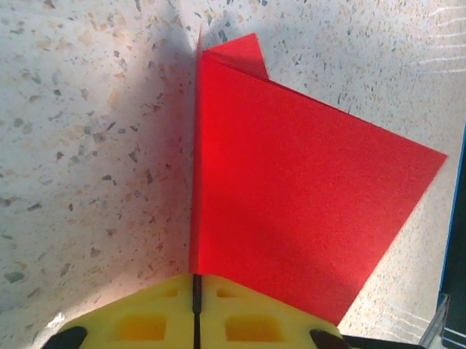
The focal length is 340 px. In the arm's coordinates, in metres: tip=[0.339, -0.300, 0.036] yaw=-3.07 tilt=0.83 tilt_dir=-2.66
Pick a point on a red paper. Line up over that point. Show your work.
Red paper: pixel (307, 190)
Where the gripper would land: (147, 265)
Offset right in the image: about 0.036 m
Offset up in the image: about 0.025 m
Image right, in the arm's axes = (cos(yaw), sin(yaw)) = (cos(-3.07), sin(-3.07)) = (-0.997, -0.072)
Image up, in the arm's axes = (-sin(yaw), cos(yaw)) = (0.072, -0.997)
Move = offset right * image right + offset up * image up = 0.036 * (-0.997, -0.072) + 0.025 * (0.072, -0.997) = (-0.034, -0.028) m
New position = tip + move = (0.339, -0.300) + (-0.034, -0.028) = (0.305, -0.328) m
Length of the move = sqrt((-0.034)^2 + (-0.028)^2) = 0.044 m
Lined up to begin with (within 0.02 m)? 0.044 >= 0.02, so no
